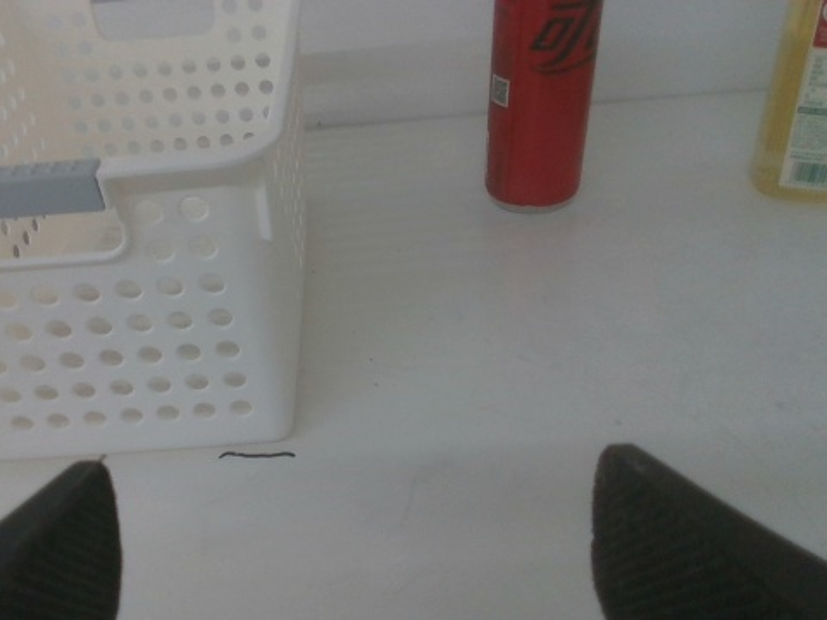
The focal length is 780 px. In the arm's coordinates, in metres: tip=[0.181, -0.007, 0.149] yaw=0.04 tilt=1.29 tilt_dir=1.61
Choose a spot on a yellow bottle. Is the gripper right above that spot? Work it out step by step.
Yellow bottle: at (815, 161)
Going straight down, the gripper lands: below the image
Offset right in the image ≈ 0.256 m
Offset up in the image ≈ 0.303 m
Image right, in the arm's axes = (cos(yaw), sin(yaw)) = (cos(0.04), sin(0.04)) = (0.999, 0.040)
Image up, in the arm's axes = (-sin(yaw), cos(yaw)) = (-0.040, 0.999)
Move = offset right × image right + offset up × image up = 0.256 × (0.999, 0.040) + 0.303 × (-0.040, 0.999) = (0.244, 0.313) m
Goal = tip + move = (0.181, -0.007) + (0.244, 0.313) = (0.425, 0.306) m
Length of the move = √(0.244² + 0.313²) = 0.397 m
Lined up (within 0.02 m)? 0.397 ≥ 0.02, so no
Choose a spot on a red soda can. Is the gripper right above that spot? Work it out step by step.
Red soda can: at (547, 28)
Going straight down, the gripper lands: below the image
Offset right in the image ≈ 0.108 m
Offset up in the image ≈ 0.320 m
Image right, in the arm's axes = (cos(yaw), sin(yaw)) = (cos(0.04), sin(0.04)) = (0.999, 0.040)
Image up, in the arm's axes = (-sin(yaw), cos(yaw)) = (-0.040, 0.999)
Move = offset right × image right + offset up × image up = 0.108 × (0.999, 0.040) + 0.320 × (-0.040, 0.999) = (0.095, 0.324) m
Goal = tip + move = (0.181, -0.007) + (0.095, 0.324) = (0.276, 0.317) m
Length of the move = √(0.095² + 0.324²) = 0.338 m
Lined up (within 0.02 m)? 0.338 ≥ 0.02, so no
